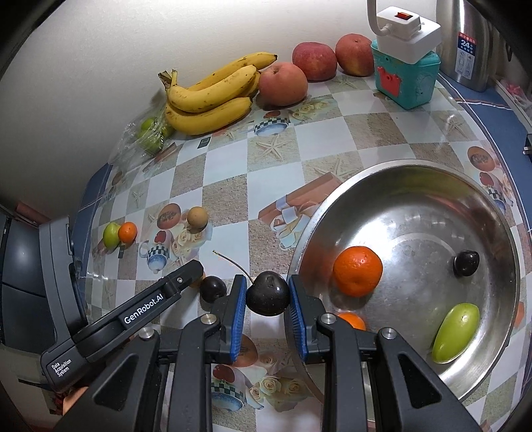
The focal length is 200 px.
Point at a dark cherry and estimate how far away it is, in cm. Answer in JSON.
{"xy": [268, 294], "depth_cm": 11.3}
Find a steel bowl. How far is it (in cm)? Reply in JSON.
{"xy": [416, 212], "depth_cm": 15.6}
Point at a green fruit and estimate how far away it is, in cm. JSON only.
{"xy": [111, 240], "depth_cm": 29.2}
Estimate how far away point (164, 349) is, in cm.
6.3
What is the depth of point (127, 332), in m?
0.086
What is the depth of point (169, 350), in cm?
6.4
